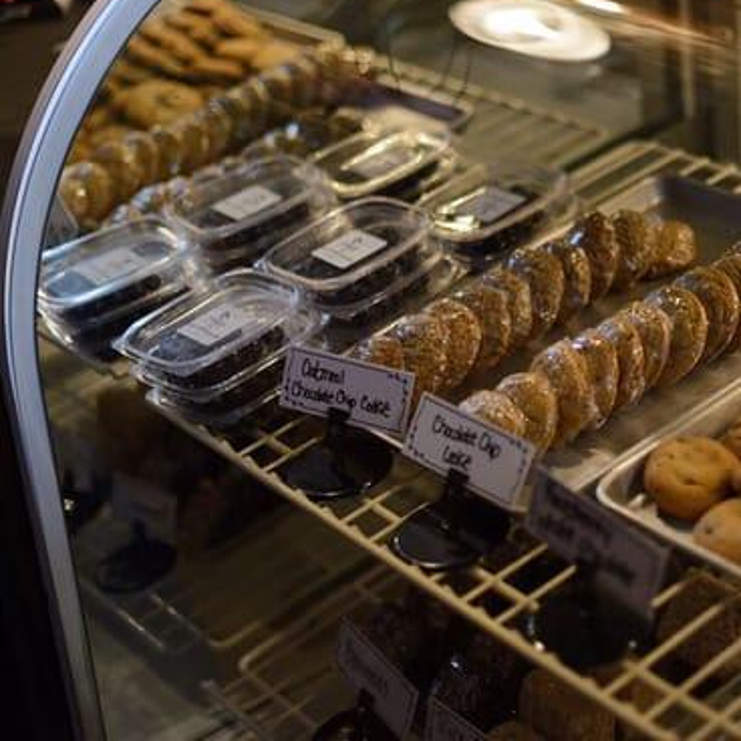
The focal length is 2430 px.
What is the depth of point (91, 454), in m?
1.967
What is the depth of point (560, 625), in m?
1.396
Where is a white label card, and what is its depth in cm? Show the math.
Position in the image: (599, 542)
Endpoints: (534, 492), (657, 590)
Apparent size = √((657 - 534)² + (590 - 492)²) = 157 px
Real size ≈ 8.8 cm
Distance from the camera = focal length · real size / apparent size = 2430 · 8.8 / 157 = 136.2 cm
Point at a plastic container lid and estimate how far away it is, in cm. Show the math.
Position in the image: (351, 252)
Endpoints: (268, 272), (429, 226)
Apparent size = √((429 - 268)² + (272 - 226)²) = 167 px
Real size ≈ 12.4 cm
Distance from the camera = focal length · real size / apparent size = 2430 · 12.4 / 167 = 180.4 cm
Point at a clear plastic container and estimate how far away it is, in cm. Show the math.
Position in the image: (220, 331)
Endpoints: (123, 355), (307, 305)
Apparent size = √((307 - 123)² + (355 - 305)²) = 191 px
Real size ≈ 13.4 cm
Distance from the camera = focal length · real size / apparent size = 2430 · 13.4 / 191 = 170.5 cm
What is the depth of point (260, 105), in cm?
204.2
